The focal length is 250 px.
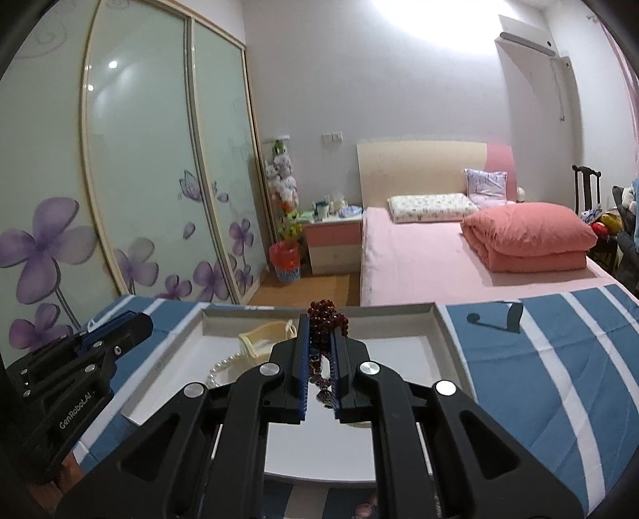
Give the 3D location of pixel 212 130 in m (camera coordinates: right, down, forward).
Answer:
(-0.723, -0.877, 1.401)

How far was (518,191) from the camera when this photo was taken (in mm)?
1615

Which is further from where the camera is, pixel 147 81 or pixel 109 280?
pixel 147 81

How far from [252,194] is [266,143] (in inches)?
18.98

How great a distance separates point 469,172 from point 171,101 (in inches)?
86.19

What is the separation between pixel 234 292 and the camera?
164.9 centimetres

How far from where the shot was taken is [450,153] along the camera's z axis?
1714 millimetres

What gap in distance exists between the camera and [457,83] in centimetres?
148.8

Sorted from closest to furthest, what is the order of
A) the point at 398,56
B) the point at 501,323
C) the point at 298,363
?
the point at 298,363, the point at 501,323, the point at 398,56

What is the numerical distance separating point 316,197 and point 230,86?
1.253 meters

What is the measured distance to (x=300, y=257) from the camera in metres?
2.131

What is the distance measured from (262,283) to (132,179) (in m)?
1.406

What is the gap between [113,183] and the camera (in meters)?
0.730

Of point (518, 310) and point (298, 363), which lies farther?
point (518, 310)

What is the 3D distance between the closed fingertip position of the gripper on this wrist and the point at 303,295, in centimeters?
170.9

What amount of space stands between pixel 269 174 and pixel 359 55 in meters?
1.352

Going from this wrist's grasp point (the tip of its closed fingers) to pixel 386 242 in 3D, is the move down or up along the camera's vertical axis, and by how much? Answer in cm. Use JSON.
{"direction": "up", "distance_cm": 12.9}

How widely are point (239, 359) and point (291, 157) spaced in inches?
81.54

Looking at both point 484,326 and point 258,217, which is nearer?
point 484,326

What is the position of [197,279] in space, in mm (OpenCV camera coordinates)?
(-710, 118, 1311)

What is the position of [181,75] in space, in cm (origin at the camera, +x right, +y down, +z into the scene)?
(-85.0, -113.2, 101.9)

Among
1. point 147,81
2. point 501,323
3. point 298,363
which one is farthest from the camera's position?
point 147,81

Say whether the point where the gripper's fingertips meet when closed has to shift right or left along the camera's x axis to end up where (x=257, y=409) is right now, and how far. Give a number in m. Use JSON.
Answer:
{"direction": "left", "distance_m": 0.018}

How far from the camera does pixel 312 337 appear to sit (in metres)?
0.119

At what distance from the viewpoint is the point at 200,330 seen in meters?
0.320

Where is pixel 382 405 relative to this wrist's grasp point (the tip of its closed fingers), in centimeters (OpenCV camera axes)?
(1.7, 0.5, -7.0)

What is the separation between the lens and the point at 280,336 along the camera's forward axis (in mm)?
292
